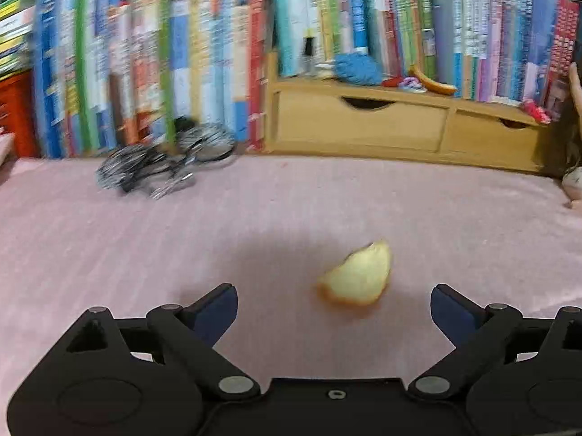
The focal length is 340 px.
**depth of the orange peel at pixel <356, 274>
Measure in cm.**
Somewhere near 23.3 centimetres.

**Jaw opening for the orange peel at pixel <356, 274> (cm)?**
My estimate is 3.9 centimetres.

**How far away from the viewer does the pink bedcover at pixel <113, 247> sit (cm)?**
I'd say 23.9 centimetres.

